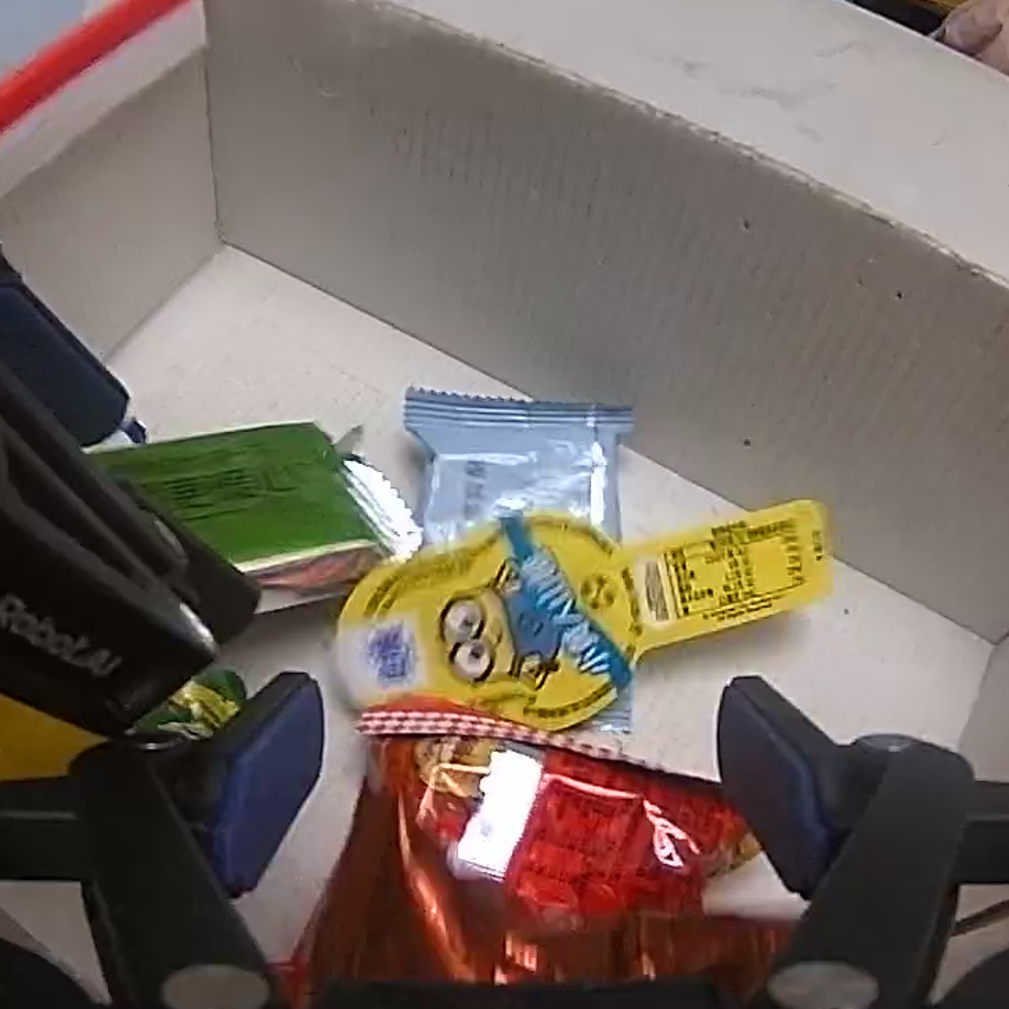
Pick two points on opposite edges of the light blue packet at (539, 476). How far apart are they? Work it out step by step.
True size ≈ 5.1 cm
Endpoints: (421, 466), (619, 484)
Size in the image = sqrt((619 - 421)^2 + (484 - 466)^2) = 199 px
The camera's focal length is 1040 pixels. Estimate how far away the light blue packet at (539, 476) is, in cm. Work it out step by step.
Distance from the camera = focal length * true size / size in the image = 1040 * 5.1 / 199 = 26.7 cm
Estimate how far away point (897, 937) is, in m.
0.062
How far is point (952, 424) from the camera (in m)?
0.228
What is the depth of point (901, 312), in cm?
21.6
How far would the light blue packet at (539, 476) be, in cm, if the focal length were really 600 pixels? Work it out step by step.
Distance from the camera = focal length * true size / size in the image = 600 * 5.1 / 199 = 15.4 cm
